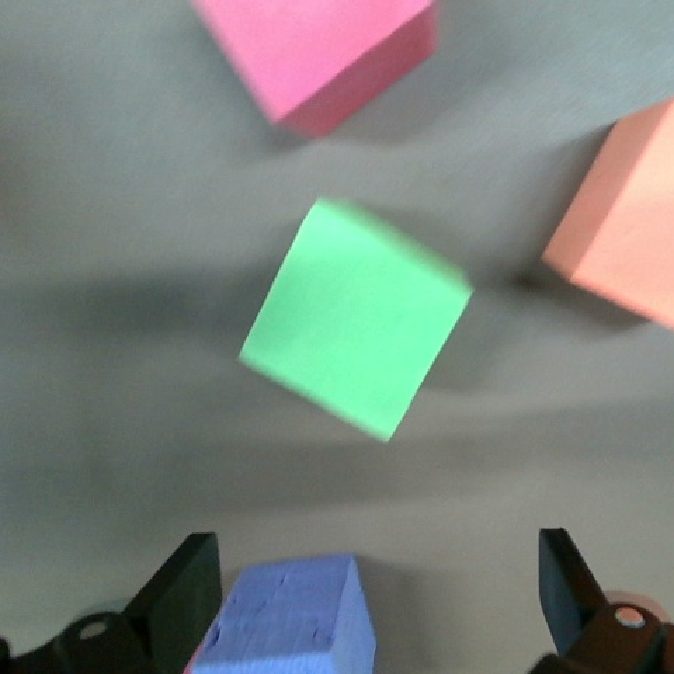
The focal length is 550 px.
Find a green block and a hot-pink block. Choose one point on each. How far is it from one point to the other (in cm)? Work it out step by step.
Green block: at (364, 305), depth ~ 17.8 cm
Hot-pink block: at (311, 59), depth ~ 16.0 cm
Offset across the image ~ 7.3 cm
Depth offset = 17.8 - 16.0 = 1.8 cm
Distance = sqrt(offset across the image**2 + depth offset**2) = sqrt(7.3**2 + 1.8**2) = 7.5 cm
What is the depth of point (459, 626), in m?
0.28
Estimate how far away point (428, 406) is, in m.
0.25
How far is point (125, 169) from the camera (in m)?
0.23
